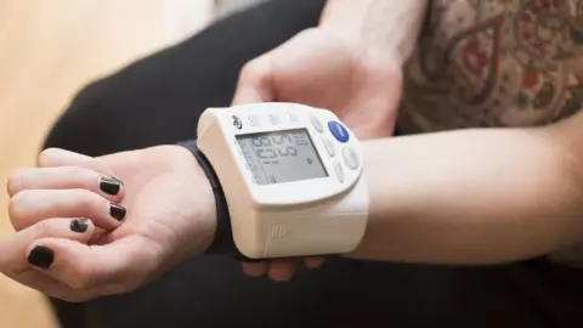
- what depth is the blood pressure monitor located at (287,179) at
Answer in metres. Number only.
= 0.612
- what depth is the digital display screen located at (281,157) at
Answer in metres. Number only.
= 0.621
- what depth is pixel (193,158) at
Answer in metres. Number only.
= 0.636
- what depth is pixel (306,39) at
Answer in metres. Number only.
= 0.741
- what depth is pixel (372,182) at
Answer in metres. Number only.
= 0.656
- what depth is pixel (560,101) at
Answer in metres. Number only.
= 0.700
